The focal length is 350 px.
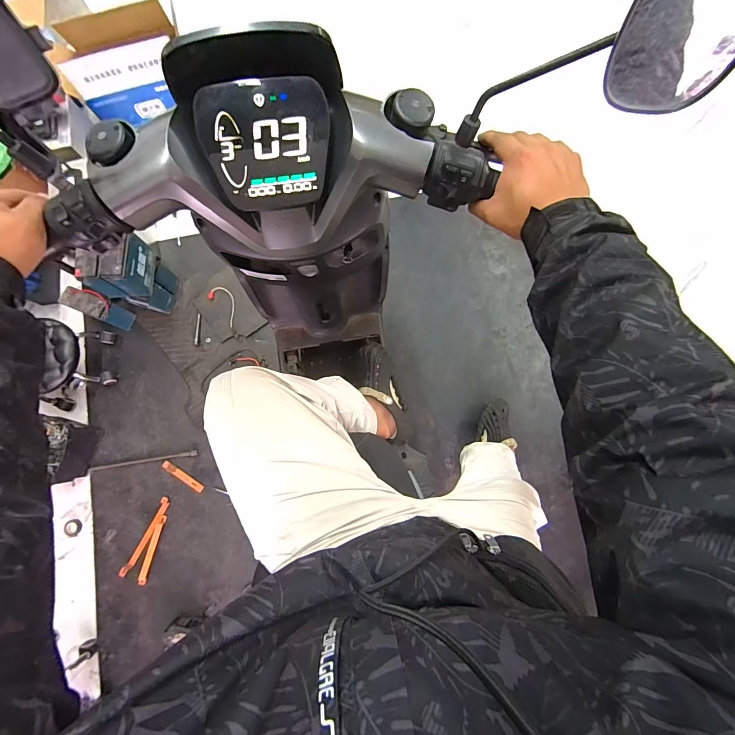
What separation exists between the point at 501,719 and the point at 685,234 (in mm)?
2002

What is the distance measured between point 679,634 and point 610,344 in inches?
7.41

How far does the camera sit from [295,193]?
415 mm

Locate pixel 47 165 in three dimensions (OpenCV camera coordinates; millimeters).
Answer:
(-325, -205, 357)

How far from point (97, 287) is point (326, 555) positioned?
1440mm

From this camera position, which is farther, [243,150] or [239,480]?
[239,480]

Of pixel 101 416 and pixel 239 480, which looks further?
pixel 101 416

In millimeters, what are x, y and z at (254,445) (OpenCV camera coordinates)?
(-177, 123, 553)

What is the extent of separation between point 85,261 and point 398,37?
1.73 meters

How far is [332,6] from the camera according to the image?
70.88 inches

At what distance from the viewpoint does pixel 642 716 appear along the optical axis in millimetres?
159

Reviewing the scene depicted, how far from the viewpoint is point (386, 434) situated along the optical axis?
937 millimetres

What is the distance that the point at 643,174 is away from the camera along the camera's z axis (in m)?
1.60

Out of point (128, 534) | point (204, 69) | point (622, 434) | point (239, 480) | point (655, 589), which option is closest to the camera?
point (655, 589)

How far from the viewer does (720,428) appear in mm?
219

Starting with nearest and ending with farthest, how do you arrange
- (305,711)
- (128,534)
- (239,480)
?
(305,711), (239,480), (128,534)

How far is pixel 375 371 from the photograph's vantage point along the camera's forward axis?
3.162 feet

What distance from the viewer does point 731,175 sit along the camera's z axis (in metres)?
1.44

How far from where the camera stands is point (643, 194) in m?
1.62

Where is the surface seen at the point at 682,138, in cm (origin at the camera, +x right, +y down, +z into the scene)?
(138.7, -100.8, 154.9)

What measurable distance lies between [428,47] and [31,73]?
1915mm

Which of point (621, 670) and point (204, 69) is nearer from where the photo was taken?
point (621, 670)

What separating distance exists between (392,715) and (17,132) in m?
0.56
